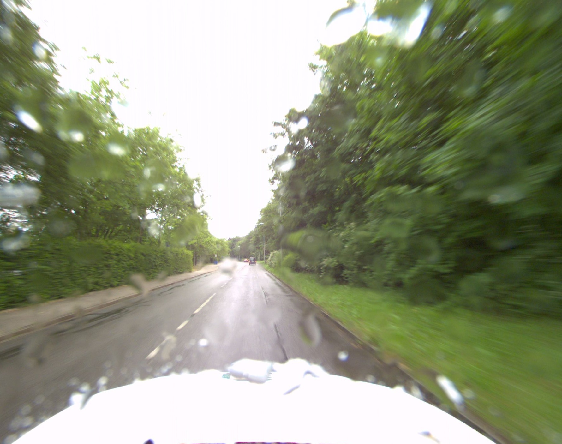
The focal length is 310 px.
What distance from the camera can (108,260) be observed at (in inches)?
566

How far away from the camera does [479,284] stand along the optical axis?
5.95m

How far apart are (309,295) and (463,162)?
6.68 m

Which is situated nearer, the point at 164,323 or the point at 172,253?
the point at 164,323

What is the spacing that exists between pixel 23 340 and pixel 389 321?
23.5ft

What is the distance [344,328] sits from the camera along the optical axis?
651cm

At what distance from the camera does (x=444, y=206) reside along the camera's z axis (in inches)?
266

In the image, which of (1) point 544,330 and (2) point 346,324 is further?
(2) point 346,324

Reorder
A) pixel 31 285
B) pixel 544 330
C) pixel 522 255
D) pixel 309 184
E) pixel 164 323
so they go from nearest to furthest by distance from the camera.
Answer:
pixel 544 330 → pixel 522 255 → pixel 164 323 → pixel 31 285 → pixel 309 184

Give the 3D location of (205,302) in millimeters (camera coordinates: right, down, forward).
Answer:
(-2632, 2738, 10040)

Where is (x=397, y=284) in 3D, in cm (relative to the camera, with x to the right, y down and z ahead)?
(332, 185, 932)

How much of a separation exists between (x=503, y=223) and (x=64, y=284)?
1352cm

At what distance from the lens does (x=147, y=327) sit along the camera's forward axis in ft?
21.2

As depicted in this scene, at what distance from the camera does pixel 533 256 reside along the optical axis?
5644mm

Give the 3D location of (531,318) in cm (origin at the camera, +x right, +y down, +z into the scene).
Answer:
(393, 155, 530)

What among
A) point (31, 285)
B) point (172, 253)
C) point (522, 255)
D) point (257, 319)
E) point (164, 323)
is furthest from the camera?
point (172, 253)

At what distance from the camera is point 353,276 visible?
36.5 ft

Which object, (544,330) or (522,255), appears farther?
(522,255)

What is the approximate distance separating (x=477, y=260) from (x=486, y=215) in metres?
1.17

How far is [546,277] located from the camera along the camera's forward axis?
14.7ft

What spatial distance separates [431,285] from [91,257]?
1315 centimetres

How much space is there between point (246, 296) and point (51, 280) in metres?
7.25

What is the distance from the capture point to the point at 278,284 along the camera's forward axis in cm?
1717
